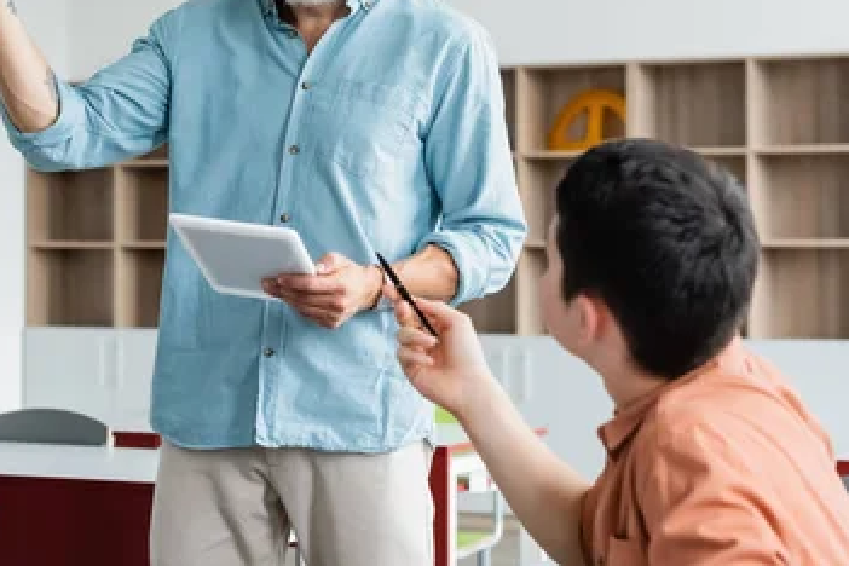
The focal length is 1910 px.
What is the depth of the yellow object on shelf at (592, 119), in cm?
789.1
